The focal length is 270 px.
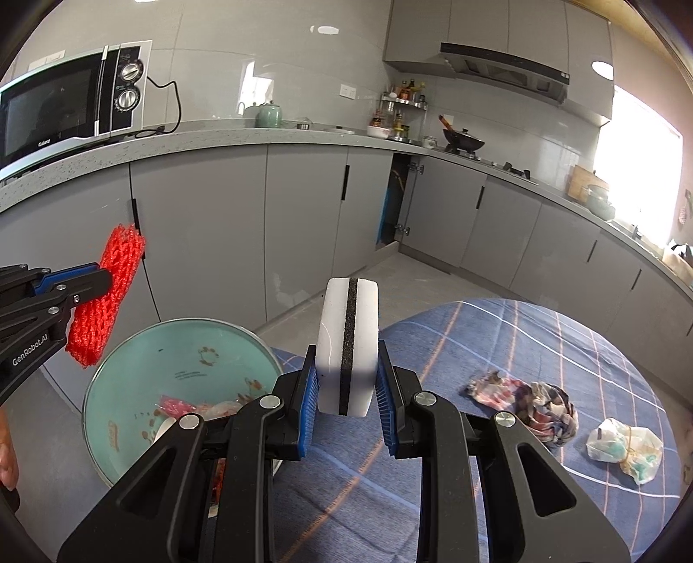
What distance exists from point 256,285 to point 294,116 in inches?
41.74

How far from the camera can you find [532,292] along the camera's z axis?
4.725 feet

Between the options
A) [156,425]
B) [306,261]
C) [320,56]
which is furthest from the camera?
[320,56]

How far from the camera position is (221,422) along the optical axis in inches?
2.70

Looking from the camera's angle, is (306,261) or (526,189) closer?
(306,261)

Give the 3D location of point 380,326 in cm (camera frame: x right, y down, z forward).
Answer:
(18.1, 19.9, 124.3)

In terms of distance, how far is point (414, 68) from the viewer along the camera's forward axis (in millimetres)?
1604

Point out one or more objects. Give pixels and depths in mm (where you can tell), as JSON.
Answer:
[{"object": "microwave", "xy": [69, 104]}, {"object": "blue plaid cloth", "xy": [498, 347], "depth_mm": 282}, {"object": "bin", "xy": [143, 364], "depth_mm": 246}, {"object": "crumpled patterned cloth", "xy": [537, 407], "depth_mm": 184}, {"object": "tied plastic bag", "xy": [628, 448]}]

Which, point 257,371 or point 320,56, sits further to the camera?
point 320,56

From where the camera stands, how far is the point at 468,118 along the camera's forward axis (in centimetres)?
169.0

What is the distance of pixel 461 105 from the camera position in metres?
1.676

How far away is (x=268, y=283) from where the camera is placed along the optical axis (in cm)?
94.6

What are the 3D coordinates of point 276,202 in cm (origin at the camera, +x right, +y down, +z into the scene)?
(-20.7, -25.8, 80.4)

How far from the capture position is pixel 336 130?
1188 millimetres

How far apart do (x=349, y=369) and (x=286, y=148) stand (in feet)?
2.567

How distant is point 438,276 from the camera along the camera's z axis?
173.6cm

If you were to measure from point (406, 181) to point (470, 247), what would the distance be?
0.621 m

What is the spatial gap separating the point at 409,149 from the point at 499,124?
101.4 centimetres
